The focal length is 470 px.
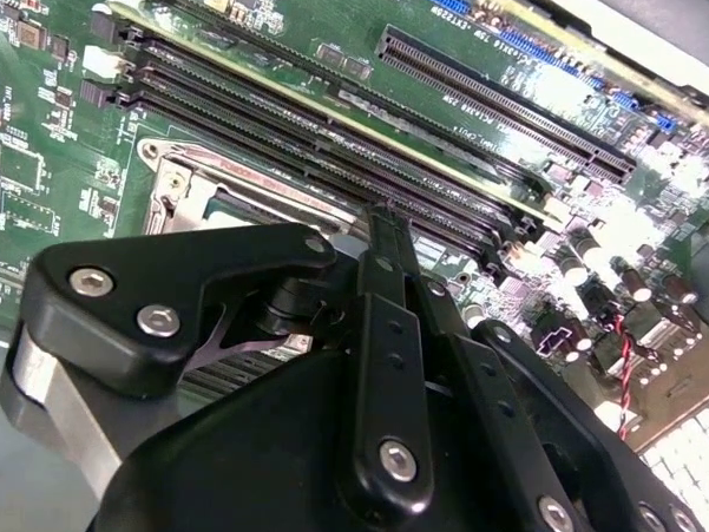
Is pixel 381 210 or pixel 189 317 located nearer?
pixel 189 317

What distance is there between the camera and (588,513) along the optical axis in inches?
3.52

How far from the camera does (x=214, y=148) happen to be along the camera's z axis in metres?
0.162

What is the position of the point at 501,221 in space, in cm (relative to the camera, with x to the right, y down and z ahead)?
(5.3, -1.6, 16.9)

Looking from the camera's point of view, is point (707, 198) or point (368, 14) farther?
point (707, 198)

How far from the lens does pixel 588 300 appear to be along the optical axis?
0.601 feet

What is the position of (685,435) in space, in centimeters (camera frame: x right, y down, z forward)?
(11.7, 6.0, 16.7)

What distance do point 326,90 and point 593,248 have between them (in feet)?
0.358

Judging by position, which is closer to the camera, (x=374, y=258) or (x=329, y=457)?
(x=329, y=457)

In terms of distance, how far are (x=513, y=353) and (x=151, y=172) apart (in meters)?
0.137

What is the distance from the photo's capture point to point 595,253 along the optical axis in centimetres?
16.8

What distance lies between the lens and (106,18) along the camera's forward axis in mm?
124

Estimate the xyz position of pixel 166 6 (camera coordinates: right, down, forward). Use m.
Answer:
(-0.054, -0.075, 0.132)

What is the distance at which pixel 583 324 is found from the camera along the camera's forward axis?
19.4 centimetres

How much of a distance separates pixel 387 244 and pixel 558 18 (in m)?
0.075

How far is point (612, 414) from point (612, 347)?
0.086ft

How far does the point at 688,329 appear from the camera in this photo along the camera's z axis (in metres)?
0.174

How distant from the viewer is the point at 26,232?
0.186 metres

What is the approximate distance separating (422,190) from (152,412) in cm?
11.6

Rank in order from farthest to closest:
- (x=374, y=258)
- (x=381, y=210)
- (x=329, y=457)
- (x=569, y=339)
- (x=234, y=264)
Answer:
(x=569, y=339) → (x=381, y=210) → (x=374, y=258) → (x=234, y=264) → (x=329, y=457)

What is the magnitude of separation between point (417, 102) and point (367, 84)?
0.67 inches

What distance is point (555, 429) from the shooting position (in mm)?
104

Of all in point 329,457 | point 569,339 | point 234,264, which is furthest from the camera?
point 569,339
